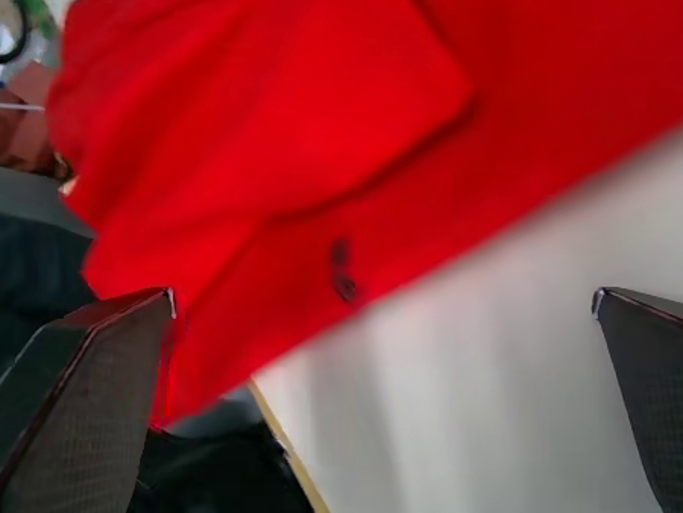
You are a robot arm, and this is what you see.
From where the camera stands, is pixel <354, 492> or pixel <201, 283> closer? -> It's pixel <354, 492>.
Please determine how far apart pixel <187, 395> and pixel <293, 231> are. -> It comes to 5.9 cm.
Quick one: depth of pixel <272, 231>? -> Estimated at 14.8 cm.
